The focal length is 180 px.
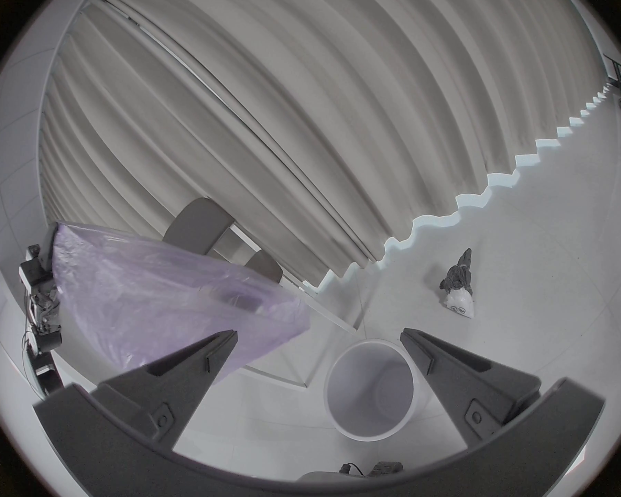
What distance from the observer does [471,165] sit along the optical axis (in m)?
0.513

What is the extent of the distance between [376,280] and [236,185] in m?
0.775

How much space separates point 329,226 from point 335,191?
15.5 cm

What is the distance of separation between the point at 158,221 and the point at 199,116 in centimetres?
64.7

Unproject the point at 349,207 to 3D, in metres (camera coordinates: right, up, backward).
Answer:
(0.157, 0.162, -0.687)

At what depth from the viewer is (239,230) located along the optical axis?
78.0 cm

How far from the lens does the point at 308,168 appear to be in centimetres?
58.6

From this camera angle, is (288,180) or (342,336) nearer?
(288,180)

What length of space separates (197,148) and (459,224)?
1.194 meters

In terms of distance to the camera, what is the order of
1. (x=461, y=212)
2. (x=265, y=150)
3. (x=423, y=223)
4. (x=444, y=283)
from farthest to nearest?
(x=423, y=223)
(x=461, y=212)
(x=265, y=150)
(x=444, y=283)

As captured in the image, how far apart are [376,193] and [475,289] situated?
505 millimetres

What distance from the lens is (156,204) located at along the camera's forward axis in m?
0.788

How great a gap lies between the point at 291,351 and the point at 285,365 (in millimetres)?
78

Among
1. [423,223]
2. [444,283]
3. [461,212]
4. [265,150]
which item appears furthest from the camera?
[423,223]

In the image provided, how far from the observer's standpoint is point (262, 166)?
666mm

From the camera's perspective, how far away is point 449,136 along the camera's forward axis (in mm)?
497

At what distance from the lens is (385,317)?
25.28 inches

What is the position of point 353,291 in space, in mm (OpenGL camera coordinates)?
(212, -215, -856)

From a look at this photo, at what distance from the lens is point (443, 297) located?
0.521 m

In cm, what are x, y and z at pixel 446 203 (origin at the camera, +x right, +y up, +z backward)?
(57.7, 18.8, -62.4)

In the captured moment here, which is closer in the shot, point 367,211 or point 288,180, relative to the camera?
point 288,180

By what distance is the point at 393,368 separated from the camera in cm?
47.0

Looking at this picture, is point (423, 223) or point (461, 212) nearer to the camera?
point (461, 212)
